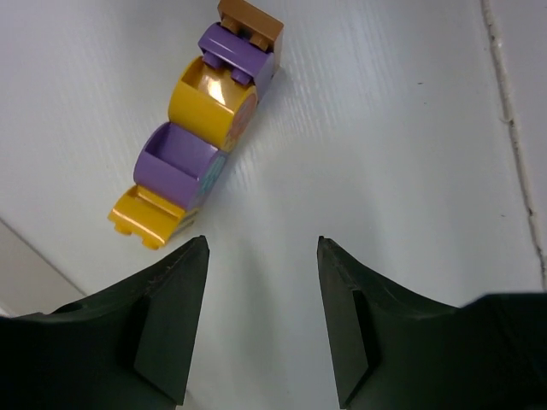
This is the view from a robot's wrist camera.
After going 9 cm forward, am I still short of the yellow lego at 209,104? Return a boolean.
false
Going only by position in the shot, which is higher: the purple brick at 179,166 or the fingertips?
the purple brick at 179,166
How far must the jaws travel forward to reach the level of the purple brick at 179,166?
4.0 cm
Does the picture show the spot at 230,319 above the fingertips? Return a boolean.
false
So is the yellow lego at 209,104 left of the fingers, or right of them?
left
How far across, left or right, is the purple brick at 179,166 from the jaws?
left: 4.1 cm
